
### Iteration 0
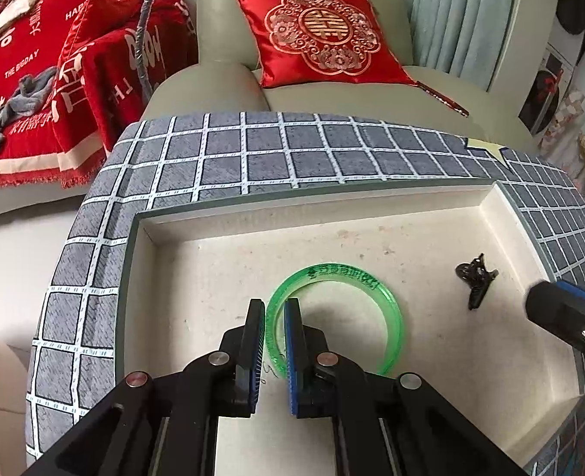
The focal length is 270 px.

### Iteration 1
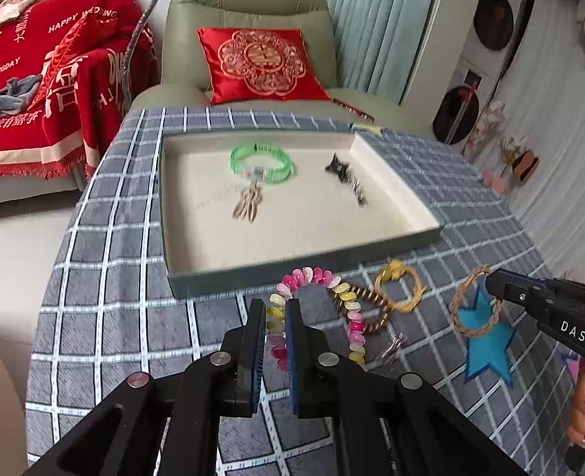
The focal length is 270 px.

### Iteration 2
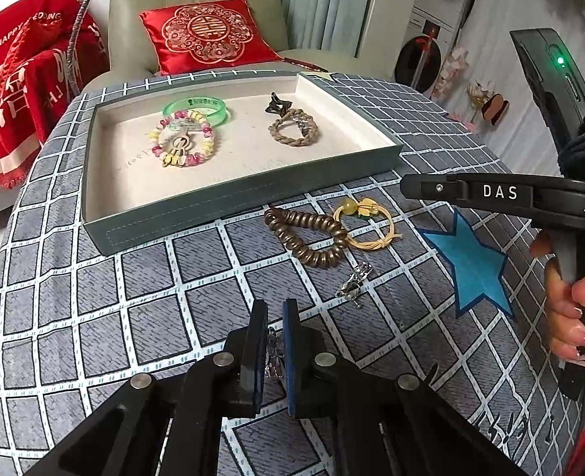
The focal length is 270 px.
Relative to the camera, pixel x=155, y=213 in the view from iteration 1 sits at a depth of 9.6 inches.
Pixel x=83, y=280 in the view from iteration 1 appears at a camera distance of 6.9 inches.
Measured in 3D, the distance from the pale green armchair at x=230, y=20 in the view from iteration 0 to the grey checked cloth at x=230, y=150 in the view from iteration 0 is 27.1 inches.
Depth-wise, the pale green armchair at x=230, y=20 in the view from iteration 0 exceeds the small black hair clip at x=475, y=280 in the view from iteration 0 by 17.3 inches.
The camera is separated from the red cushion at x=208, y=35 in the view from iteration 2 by 25.6 inches.
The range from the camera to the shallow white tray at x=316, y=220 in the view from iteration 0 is 7.0 inches.
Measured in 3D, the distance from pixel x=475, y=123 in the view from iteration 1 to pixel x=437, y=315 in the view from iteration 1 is 83.5 inches.
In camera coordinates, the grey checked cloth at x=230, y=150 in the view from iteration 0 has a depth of 9.2 inches.
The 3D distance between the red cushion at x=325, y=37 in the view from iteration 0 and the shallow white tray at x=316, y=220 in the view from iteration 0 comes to 23.8 inches.
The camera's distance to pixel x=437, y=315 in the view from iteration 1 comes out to 9.1 inches.
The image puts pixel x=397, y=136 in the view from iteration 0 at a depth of 10.5 inches.
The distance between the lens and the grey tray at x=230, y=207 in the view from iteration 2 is 7.4 inches.
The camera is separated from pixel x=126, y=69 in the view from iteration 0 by 18.4 inches.
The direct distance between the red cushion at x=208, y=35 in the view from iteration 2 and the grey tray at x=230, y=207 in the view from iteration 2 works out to 32.1 inches.
